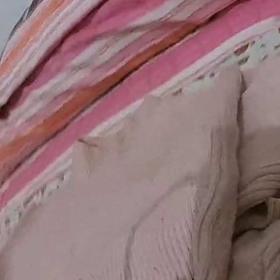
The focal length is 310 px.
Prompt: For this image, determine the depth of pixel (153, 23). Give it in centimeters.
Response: approximately 38.7 centimeters

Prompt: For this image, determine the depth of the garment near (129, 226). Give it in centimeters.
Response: approximately 18.8 centimeters

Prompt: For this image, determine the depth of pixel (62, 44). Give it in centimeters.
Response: approximately 44.9 centimeters

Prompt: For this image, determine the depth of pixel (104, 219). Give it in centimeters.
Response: approximately 21.9 centimeters

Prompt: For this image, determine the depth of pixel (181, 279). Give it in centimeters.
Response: approximately 14.3 centimeters

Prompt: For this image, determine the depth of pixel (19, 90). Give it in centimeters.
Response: approximately 53.4 centimeters

